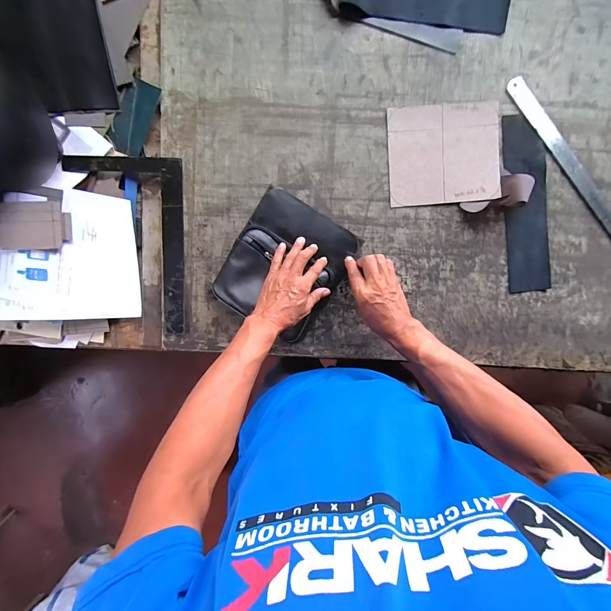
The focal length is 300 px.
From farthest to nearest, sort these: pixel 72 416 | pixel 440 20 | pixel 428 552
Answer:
pixel 72 416
pixel 440 20
pixel 428 552

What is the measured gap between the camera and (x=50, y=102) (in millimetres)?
512

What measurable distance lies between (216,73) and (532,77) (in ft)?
1.775

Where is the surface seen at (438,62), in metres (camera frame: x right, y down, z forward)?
(0.228, -0.416, 0.507)

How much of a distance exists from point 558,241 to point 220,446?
653 millimetres

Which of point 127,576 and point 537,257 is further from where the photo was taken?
point 537,257

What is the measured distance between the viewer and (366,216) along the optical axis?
52.5cm

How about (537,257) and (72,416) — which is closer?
(537,257)

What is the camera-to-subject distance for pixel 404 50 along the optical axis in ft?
1.651

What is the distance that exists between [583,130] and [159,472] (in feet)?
2.676

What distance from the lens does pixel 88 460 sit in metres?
1.545

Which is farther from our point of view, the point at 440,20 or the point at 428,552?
the point at 440,20

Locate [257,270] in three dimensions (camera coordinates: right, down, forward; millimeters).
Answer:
(-83, -61, 516)

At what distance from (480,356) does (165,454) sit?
0.536 metres

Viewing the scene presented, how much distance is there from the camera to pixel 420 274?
0.537 metres

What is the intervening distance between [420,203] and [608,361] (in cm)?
46.7

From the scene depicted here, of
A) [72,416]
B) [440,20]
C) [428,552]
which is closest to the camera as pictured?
[428,552]

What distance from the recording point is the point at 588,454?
1.069 metres

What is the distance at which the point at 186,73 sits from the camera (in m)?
0.508

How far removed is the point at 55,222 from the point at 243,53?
0.437 m

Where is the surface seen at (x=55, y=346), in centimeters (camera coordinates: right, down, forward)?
(-48.7, 7.9, 57.7)

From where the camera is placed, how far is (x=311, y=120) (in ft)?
1.677

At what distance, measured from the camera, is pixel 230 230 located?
527mm
